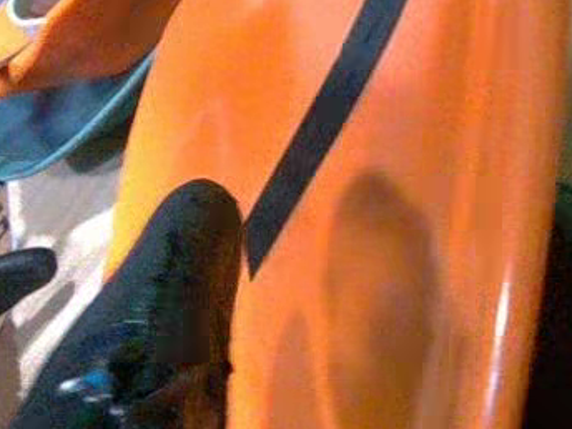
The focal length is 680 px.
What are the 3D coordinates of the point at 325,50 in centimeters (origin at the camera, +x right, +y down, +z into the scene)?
(0.9, -3.7, 15.0)

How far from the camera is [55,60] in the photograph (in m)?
0.292

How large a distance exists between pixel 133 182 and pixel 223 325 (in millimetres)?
171

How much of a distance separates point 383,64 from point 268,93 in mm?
60

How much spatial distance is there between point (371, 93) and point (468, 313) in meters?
0.067

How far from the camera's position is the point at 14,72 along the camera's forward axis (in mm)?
291

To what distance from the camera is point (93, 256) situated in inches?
11.54

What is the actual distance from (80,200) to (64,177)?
1.26 inches

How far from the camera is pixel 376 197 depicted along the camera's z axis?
11.2 centimetres

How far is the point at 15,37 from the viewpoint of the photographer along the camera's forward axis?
31.9 centimetres

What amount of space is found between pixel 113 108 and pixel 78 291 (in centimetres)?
7.7

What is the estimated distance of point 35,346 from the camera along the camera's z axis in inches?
11.61

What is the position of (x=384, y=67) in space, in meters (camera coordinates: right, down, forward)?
(0.018, -0.027, 0.121)

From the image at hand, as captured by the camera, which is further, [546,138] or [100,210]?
[100,210]

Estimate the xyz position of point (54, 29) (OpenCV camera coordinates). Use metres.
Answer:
(-0.094, -0.075, 0.272)

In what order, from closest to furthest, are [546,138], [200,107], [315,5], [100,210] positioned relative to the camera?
1. [546,138]
2. [315,5]
3. [200,107]
4. [100,210]

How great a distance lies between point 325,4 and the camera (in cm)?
15.4

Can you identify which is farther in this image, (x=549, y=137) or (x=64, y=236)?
(x=64, y=236)

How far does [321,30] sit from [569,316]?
101 millimetres

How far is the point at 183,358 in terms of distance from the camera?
6.8cm

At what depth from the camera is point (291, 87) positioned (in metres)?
0.164

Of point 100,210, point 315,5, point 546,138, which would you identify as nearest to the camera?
point 546,138

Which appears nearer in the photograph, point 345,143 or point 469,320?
point 469,320
